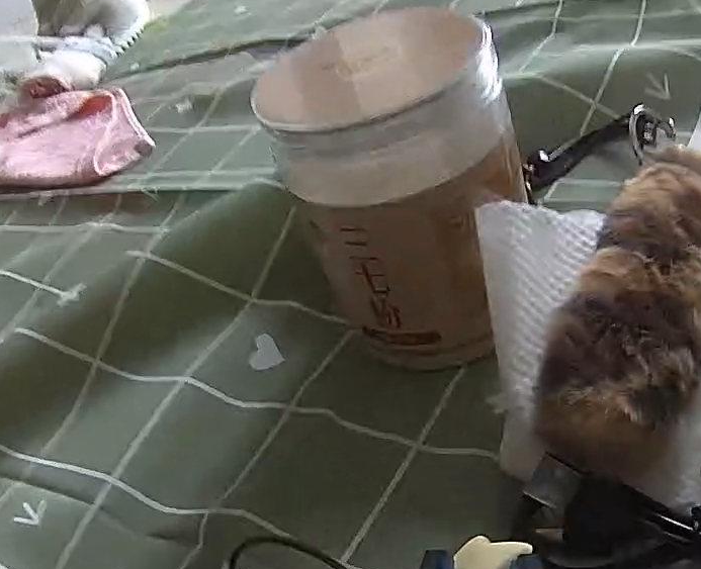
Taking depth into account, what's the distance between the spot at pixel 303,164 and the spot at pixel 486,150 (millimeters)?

51 millimeters

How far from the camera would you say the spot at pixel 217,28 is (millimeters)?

606 millimeters

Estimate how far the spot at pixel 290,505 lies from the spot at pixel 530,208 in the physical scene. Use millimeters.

113 millimeters

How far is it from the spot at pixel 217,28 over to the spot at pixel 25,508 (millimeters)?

463 millimeters

